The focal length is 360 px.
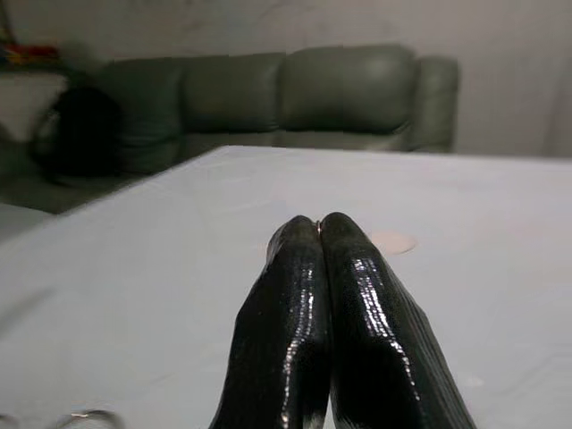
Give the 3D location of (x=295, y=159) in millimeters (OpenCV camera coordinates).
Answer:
(20, -113, 832)

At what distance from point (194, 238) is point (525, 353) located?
0.992 feet

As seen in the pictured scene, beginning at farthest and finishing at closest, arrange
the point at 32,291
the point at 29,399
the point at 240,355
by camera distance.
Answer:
the point at 32,291
the point at 29,399
the point at 240,355

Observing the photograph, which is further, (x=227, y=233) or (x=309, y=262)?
(x=227, y=233)

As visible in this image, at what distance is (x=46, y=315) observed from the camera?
0.269 metres

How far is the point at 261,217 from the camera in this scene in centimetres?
43.4

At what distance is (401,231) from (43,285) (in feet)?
1.127

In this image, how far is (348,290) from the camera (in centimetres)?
6.5

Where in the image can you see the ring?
(86,416)

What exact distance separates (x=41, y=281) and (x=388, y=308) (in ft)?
1.125

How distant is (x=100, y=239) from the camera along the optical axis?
39.0 centimetres

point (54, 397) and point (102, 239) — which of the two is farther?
point (102, 239)

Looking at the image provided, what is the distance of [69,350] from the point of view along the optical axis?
0.769 feet

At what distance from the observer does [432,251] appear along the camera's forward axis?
35.1 centimetres

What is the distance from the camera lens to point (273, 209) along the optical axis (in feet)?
1.498

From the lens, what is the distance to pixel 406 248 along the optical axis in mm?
357

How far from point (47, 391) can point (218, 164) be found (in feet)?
2.040

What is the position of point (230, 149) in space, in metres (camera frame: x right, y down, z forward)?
(-0.138, -0.144, 0.881)
